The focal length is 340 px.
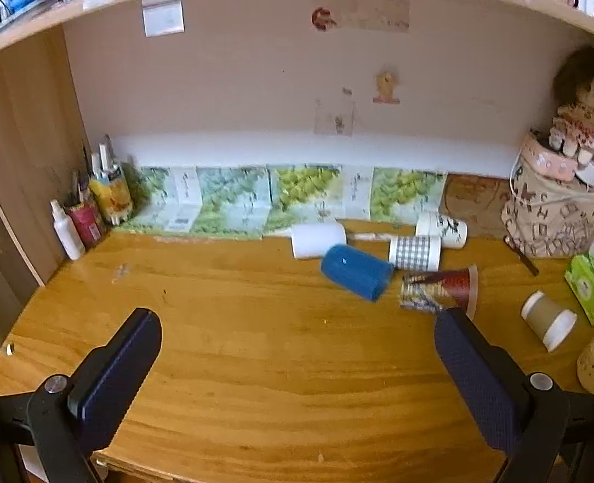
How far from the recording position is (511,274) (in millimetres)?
541

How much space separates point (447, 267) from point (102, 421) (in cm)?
59.7

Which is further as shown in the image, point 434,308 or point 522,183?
point 522,183

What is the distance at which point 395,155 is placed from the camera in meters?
0.62

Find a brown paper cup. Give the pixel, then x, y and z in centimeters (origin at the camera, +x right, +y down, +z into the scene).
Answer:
(549,320), at (38.0, 12.9, 39.4)

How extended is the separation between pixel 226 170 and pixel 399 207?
0.37m

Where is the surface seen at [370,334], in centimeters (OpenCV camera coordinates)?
(10.7, 13.7, 47.3)

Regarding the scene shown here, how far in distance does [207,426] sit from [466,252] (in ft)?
1.76

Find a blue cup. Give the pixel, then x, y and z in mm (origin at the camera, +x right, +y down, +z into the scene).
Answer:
(357, 272), at (92, 48, 507)

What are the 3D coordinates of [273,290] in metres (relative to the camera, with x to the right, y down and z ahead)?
(-0.038, 0.079, 0.543)

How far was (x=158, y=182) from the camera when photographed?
70.6 cm

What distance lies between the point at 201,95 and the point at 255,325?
1.385ft

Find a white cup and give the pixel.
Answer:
(316, 239)

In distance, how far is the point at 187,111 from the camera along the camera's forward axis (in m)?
0.59

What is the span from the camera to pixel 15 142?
420 millimetres

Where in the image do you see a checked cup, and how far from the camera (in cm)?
(415, 253), 52.7 cm

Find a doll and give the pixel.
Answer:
(585, 121)

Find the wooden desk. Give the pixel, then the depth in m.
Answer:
(272, 375), 0.427 m

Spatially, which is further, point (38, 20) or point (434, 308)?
point (434, 308)

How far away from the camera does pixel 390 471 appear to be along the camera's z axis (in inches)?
12.41

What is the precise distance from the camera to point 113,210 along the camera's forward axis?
0.65m

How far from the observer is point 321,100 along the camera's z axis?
1.849 feet
